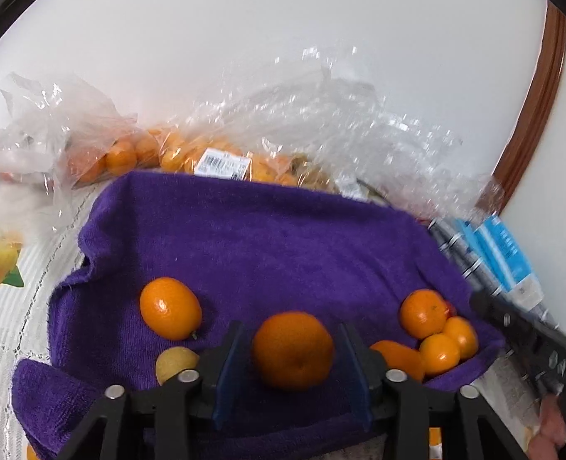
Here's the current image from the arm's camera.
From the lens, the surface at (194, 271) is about 172 millimetres away.
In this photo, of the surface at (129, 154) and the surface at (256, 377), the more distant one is the surface at (129, 154).
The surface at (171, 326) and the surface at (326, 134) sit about 314 millimetres from each other.
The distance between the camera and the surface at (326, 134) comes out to 341 millimetres.
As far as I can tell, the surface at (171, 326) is 115 millimetres from the camera.
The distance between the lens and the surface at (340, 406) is 122 millimetres.
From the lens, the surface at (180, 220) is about 203 millimetres away.
